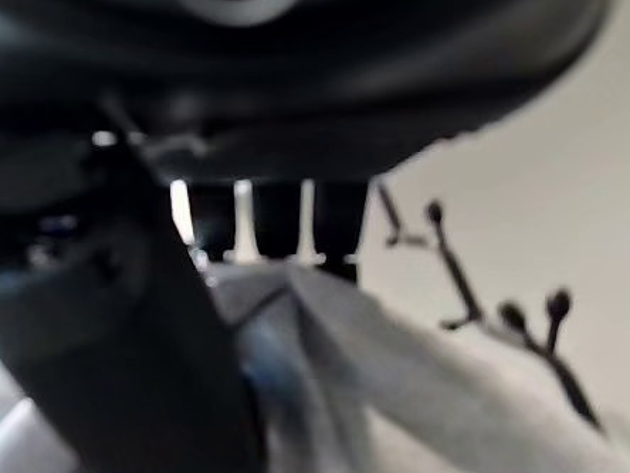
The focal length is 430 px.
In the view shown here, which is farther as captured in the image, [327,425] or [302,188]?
[302,188]

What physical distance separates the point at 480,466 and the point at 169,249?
7.0 centimetres

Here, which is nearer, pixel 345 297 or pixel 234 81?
pixel 234 81

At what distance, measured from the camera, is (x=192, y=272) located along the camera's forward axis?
0.066 m

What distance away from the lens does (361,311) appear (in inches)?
3.89

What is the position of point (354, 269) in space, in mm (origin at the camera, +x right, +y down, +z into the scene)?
(11, 9, 121)

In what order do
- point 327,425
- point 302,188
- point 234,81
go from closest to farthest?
point 234,81 → point 327,425 → point 302,188

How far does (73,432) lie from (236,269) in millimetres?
51

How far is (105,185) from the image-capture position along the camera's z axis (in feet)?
0.183

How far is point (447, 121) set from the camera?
6.6cm

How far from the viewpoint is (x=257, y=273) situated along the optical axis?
103 millimetres

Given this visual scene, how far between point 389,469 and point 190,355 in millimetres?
44

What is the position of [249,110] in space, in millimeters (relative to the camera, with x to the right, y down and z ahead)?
(-9, -17, 58)

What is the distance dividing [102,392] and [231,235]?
0.244 ft

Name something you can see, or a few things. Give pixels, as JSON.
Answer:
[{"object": "cloth", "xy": [403, 392]}]

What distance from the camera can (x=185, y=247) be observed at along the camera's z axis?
0.215 feet

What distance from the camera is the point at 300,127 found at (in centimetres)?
6.3

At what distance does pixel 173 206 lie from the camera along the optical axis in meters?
0.068
